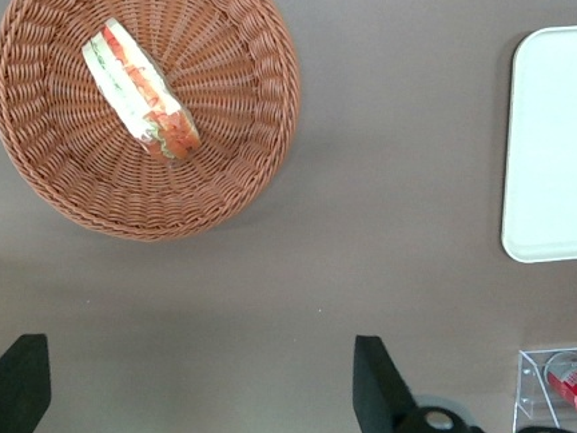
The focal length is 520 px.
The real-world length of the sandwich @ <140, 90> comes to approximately 14.3cm.
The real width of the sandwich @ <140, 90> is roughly 5.0cm.
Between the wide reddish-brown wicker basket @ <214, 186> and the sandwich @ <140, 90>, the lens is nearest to the sandwich.
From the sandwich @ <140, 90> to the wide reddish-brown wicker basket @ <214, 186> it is 14.8cm.
